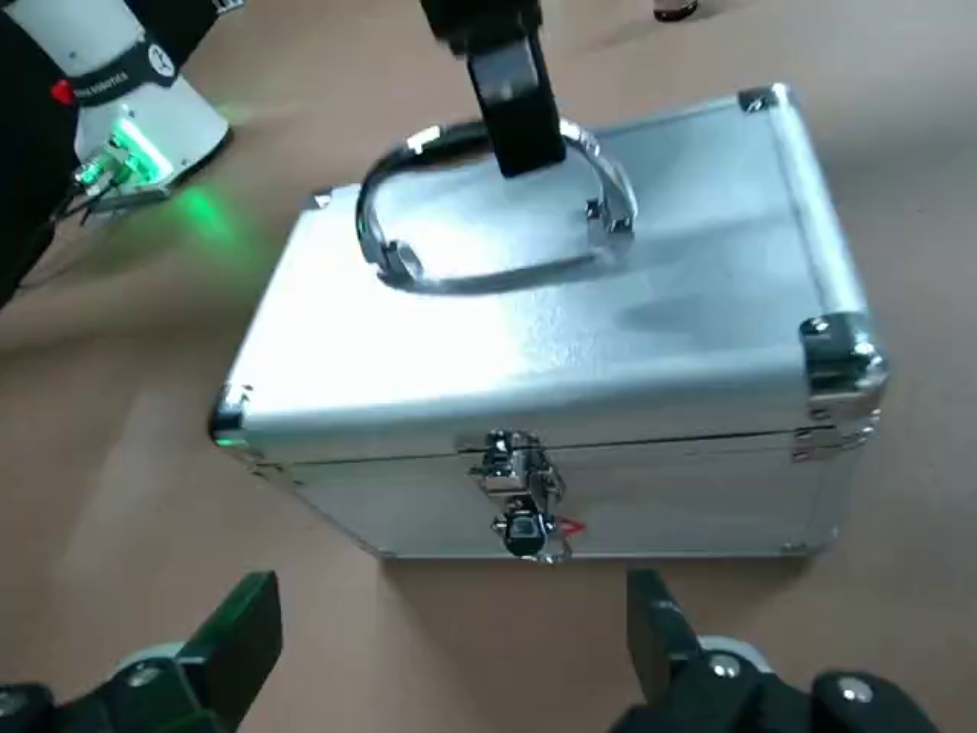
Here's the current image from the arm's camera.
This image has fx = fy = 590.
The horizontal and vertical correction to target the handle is fourteen millimetres to the left and one hundred thirty-one millimetres up.
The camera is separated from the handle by two hundred twenty-seven millimetres.
